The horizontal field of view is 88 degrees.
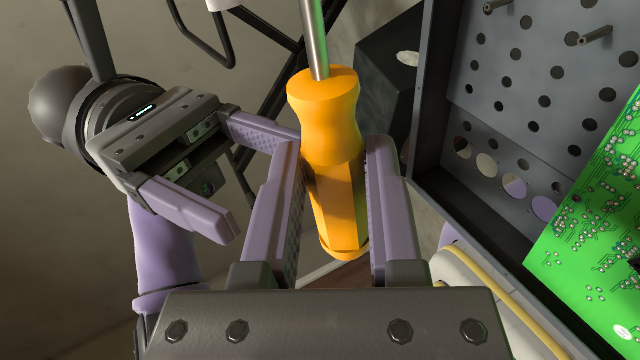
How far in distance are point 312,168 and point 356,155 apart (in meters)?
0.016

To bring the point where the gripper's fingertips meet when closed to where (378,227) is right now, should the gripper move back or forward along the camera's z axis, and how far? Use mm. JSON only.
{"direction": "back", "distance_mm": 38}

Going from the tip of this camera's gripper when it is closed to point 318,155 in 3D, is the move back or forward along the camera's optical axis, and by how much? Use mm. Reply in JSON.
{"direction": "back", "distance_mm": 19}

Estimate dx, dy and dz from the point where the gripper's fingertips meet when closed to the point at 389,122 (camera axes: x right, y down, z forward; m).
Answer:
(0.154, -0.122, 0.635)

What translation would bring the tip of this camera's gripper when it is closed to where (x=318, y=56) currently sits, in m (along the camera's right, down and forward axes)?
(-0.006, -0.025, -0.036)

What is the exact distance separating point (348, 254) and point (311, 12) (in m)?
0.099

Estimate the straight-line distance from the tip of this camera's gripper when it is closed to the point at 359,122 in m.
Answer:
0.801

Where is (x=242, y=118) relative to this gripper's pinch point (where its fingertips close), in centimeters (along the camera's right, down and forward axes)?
(-5.2, -2.6, 6.8)

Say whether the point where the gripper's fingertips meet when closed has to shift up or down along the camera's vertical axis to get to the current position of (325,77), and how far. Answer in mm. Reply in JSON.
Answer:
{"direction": "up", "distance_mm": 20}

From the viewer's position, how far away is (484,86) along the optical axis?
0.246 meters

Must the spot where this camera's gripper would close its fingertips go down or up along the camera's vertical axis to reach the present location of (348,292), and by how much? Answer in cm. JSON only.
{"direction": "down", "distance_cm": 3.3}

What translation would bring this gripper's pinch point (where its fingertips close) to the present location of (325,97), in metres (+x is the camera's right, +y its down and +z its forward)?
(-0.004, -0.013, -0.035)

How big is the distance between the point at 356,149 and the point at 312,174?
0.018 meters

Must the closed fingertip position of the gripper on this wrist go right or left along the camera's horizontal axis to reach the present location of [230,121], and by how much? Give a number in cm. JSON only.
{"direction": "left", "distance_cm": 5.9}

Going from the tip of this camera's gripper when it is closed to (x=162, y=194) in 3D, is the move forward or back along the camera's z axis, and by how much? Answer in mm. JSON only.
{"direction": "forward", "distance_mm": 30}

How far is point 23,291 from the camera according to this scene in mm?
1970

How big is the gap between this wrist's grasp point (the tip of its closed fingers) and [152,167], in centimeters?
11.7

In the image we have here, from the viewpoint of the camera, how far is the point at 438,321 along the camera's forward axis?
62 millimetres

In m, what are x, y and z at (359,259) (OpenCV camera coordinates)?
(0.295, 0.594, 2.494)

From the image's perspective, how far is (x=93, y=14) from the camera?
0.578ft
